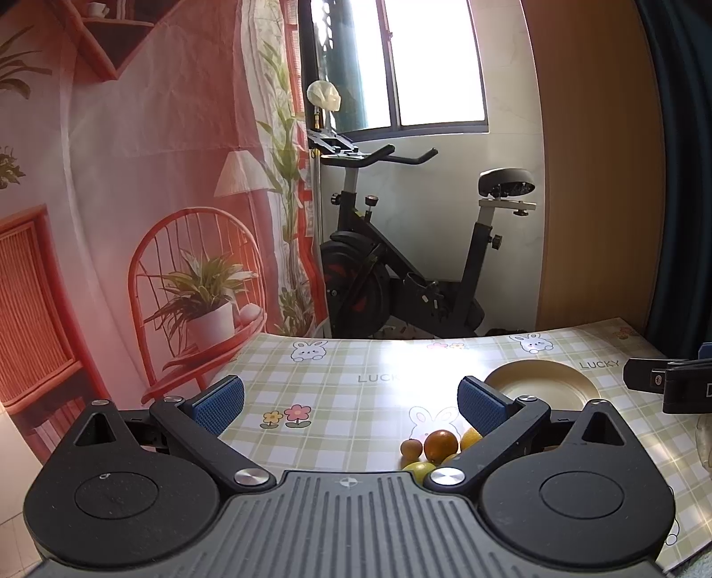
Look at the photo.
<question>the depth at the spot at pixel (231, 60)?
a. 3.7 feet
b. 2.4 feet</question>
<answer>b</answer>
<question>Estimate the true distance between the spot at pixel (192, 252) and the spot at pixel (304, 288).
a. 2.0 feet
b. 1.0 feet</question>
<answer>a</answer>
<question>Using depth, how far is the spot at pixel (484, 34) from the spot at pixel (426, 49)?
a. 1.1 feet
b. 1.7 feet</question>
<answer>a</answer>
<question>Where along the depth axis is the spot at pixel (455, 310), counting from the camera?
a. 2.3 feet
b. 4.0 feet</question>
<answer>b</answer>
<question>Depth to the spot at pixel (192, 252), please.
a. 1.3 feet
b. 2.2 feet</question>
<answer>b</answer>
